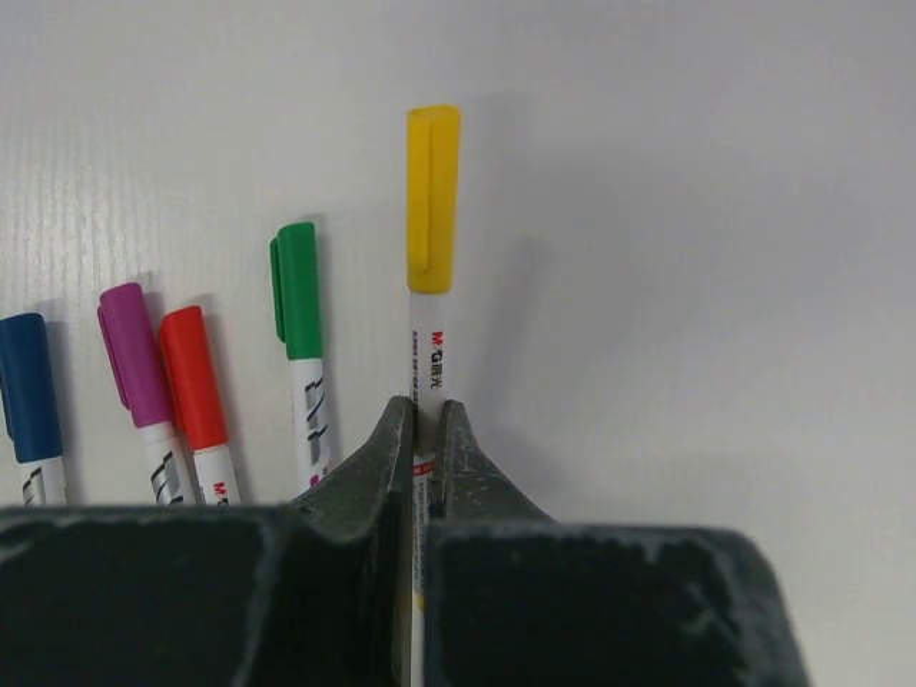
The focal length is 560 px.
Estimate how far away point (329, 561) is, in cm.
4.3
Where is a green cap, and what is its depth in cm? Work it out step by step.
Position in the image: (294, 254)
Endpoints: (291, 224), (300, 359)
Size in pixels = √((300 - 291)² + (359 - 224)²) = 135 px
Actual size ≈ 4.1 cm
Distance = focal length × actual size / size in pixels = 560 × 4.1 / 135 = 17.0 cm
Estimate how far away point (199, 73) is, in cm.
17.7
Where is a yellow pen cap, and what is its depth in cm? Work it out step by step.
Position in the image: (434, 128)
Endpoints: (431, 292), (434, 106)
Size in pixels = √((434 - 431)² + (292 - 106)²) = 186 px
Actual size ≈ 4.1 cm
Distance = focal length × actual size / size in pixels = 560 × 4.1 / 186 = 12.3 cm
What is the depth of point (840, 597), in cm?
19.7
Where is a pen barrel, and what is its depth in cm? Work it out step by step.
Position in the image: (211, 461)
Endpoints: (198, 481), (234, 474)
Size in pixels = √((234 - 198)² + (481 - 474)²) = 37 px
Actual size ≈ 1.0 cm
Distance = focal length × actual size / size in pixels = 560 × 1.0 / 37 = 15.1 cm
